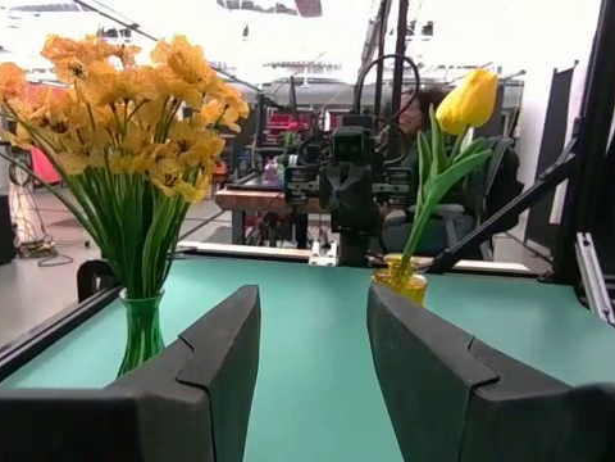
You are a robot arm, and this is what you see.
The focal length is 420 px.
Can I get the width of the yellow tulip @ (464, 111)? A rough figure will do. around 2 inches
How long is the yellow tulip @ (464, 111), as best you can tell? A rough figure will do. around 3 inches
